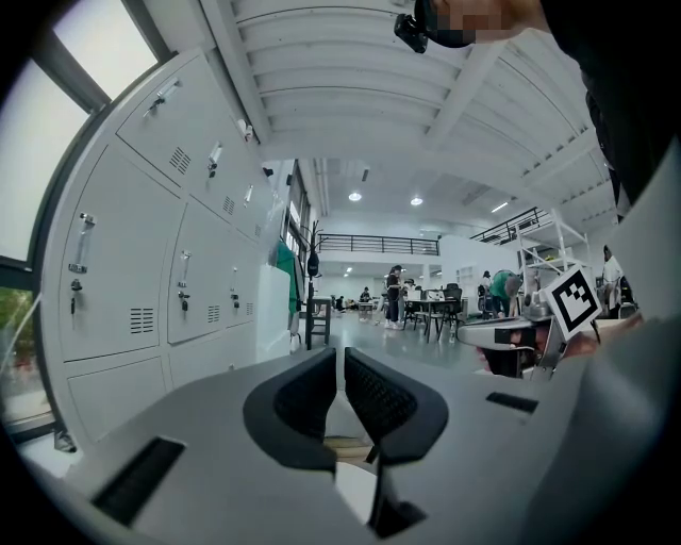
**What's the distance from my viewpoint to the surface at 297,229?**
4.55 metres.

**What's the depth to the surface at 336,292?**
6.07 metres.

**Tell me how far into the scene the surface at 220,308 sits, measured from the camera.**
0.58 metres.

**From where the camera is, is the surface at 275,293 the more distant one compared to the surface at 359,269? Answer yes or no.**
No.

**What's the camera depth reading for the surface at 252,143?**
1.33 metres.

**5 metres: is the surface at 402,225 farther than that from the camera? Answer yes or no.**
Yes.

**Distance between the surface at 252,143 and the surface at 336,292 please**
5.29 metres.

